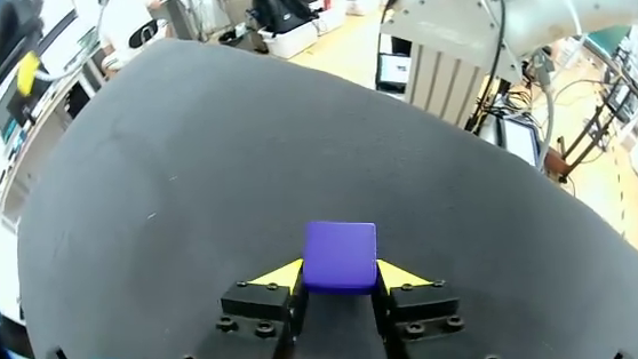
For a two-finger grasp, how wide is the smooth purple cube? (Unit: centimeters) Just the number.
3.0

What is the distance between the camera and the smooth purple cube? (Unit: centimeters) Just the number.
9.4

